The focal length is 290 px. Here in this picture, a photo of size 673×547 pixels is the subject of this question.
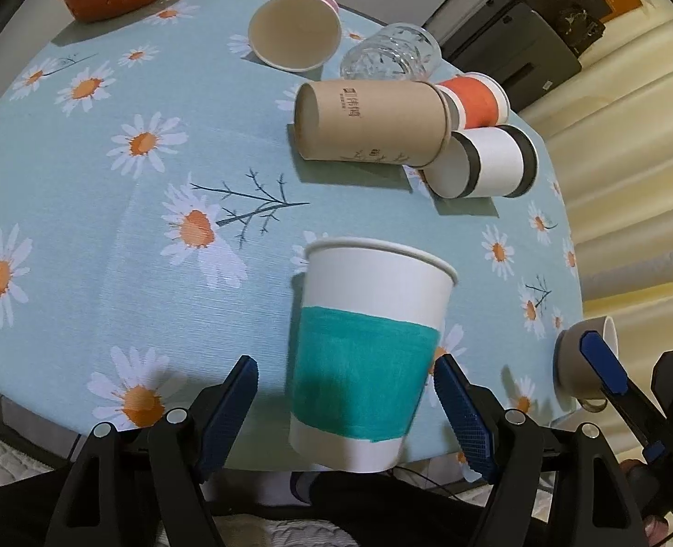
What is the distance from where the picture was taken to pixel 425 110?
0.15 metres

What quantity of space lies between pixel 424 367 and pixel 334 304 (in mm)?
44

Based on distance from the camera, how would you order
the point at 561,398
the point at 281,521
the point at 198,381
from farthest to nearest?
the point at 281,521
the point at 561,398
the point at 198,381

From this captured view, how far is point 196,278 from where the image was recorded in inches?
5.41

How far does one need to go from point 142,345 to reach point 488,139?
0.880 feet

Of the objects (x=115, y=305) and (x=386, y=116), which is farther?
(x=386, y=116)

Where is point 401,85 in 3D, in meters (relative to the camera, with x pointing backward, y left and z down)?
(-0.151, -0.040, -0.120)

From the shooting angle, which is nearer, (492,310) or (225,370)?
(225,370)

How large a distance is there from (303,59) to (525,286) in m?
0.30

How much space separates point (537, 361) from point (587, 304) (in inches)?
26.03

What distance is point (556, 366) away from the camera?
0.833ft

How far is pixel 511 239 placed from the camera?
0.26 m

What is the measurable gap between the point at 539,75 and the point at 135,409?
1.35 m

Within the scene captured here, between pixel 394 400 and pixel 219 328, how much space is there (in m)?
0.09

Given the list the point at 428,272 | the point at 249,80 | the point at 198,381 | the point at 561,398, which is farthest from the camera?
the point at 561,398

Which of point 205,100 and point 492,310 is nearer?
point 205,100

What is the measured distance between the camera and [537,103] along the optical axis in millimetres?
811

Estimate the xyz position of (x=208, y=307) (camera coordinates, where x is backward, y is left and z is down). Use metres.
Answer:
(-0.136, 0.066, 0.017)

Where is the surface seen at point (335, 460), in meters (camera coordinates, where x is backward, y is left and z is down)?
(-0.095, 0.001, 0.073)

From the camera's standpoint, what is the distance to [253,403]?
13.3 centimetres

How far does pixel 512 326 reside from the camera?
228 mm

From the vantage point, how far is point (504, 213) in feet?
0.87

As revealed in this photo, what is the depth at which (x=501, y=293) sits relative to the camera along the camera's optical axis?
23.1cm
